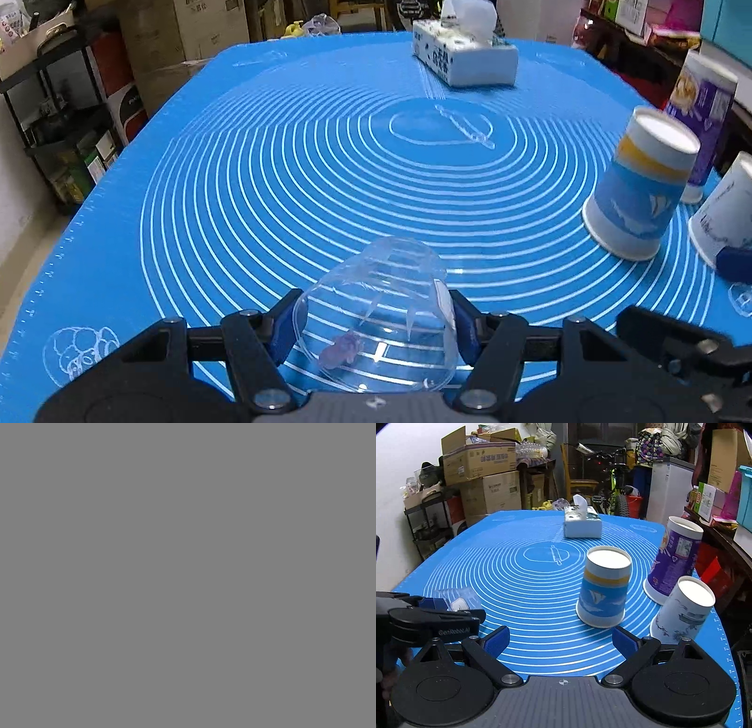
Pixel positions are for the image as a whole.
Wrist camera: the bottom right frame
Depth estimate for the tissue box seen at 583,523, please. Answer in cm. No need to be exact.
40 centimetres
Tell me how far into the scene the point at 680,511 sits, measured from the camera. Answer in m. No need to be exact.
1.11 metres
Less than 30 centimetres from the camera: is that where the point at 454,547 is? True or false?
False
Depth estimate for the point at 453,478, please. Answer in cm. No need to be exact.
77 centimetres
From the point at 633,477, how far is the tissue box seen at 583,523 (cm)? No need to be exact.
218 centimetres
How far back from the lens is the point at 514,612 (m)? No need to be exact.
0.24 metres
